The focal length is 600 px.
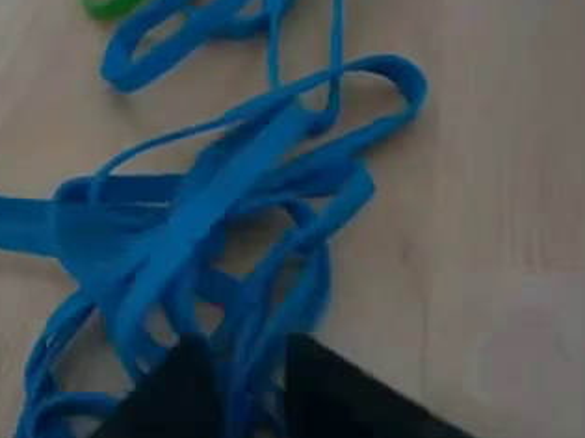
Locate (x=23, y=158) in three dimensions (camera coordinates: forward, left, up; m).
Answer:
(0.143, 0.067, 0.015)

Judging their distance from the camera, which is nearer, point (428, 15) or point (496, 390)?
point (496, 390)

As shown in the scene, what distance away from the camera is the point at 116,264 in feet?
0.379

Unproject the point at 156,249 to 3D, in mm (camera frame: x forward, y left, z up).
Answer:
(115, 26, -6)

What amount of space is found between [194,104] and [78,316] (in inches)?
2.40

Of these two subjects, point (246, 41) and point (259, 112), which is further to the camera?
point (246, 41)

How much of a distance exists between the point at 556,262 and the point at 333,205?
0.045 meters

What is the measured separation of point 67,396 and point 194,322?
1.12 inches

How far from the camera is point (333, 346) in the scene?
120mm

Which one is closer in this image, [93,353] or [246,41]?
[93,353]

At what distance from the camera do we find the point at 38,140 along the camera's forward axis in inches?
5.72

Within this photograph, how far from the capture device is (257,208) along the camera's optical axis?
0.125m

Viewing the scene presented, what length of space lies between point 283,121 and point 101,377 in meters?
0.066

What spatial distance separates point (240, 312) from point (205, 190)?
0.027m

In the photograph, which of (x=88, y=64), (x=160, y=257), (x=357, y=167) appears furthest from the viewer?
(x=88, y=64)

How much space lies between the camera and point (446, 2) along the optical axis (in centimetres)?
16.2

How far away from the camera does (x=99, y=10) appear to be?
0.535 feet

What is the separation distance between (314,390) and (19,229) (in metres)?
0.081

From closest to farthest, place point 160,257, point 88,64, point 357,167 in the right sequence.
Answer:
point 160,257
point 357,167
point 88,64

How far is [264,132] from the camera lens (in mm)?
131

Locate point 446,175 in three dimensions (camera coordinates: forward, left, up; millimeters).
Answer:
(138, -33, 9)

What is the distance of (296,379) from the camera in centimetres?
9.5

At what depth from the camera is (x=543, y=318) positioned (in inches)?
4.84
